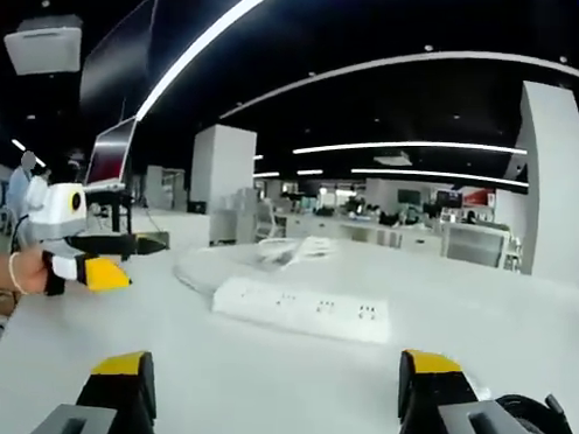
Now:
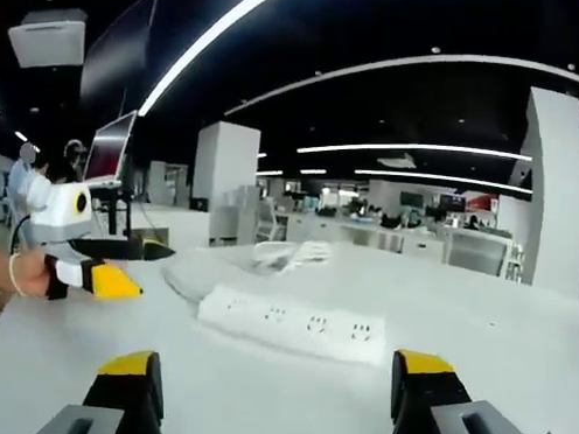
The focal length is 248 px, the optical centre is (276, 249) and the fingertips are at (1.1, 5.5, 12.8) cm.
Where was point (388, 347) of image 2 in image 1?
[393, 329]
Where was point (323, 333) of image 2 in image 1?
[332, 314]
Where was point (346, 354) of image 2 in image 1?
[352, 333]
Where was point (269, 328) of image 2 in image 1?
[279, 314]
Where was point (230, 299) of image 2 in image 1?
[244, 288]
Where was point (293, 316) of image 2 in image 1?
[303, 301]
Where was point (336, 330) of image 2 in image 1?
[344, 312]
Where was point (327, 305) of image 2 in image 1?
[333, 292]
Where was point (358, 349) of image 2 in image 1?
[364, 328]
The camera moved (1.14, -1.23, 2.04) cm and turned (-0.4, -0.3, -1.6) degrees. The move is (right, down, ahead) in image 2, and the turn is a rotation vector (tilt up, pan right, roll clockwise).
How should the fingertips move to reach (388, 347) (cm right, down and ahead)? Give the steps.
Match in image 1: (393, 329)
Lens distortion: too large to triangulate
Estimated depth: about 24.8 cm
Right of the camera: about 12.9 cm
Down from the camera: about 11.3 cm
From the fingertips = (right, down, depth) - fingertips = (12.9, 11.3, 24.8) - (1.1, 5.5, 12.8) = (11.8, 5.8, 12.0) cm
Would the fingertips close on that exact spot? no
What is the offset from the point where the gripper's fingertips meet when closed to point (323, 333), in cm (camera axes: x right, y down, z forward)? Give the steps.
Match in image 1: (332, 314)
Lens distortion: too large to triangulate
Estimated depth: about 22.5 cm
Right of the camera: about 4.6 cm
Down from the camera: about 8.0 cm
From the fingertips = (right, down, depth) - fingertips = (4.6, 8.0, 22.5) - (1.1, 5.5, 12.8) = (3.5, 2.5, 9.7) cm
Would the fingertips close on that exact spot? no
